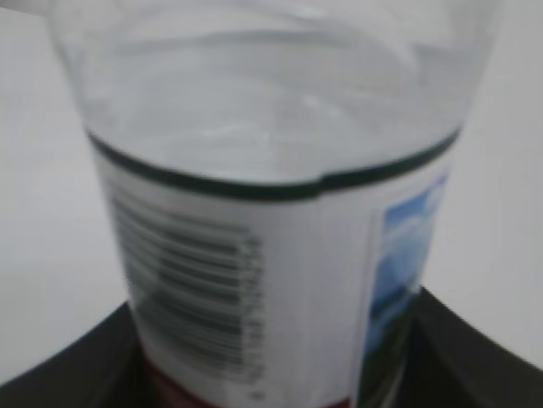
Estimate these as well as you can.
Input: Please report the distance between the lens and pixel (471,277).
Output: about 390 millimeters
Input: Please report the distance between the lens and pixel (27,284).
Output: about 358 millimeters
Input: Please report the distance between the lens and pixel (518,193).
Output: about 355 millimeters
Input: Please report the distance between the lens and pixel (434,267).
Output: about 413 millimeters
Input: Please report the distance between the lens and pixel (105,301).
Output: about 374 millimeters
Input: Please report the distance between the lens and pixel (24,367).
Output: about 307 millimeters
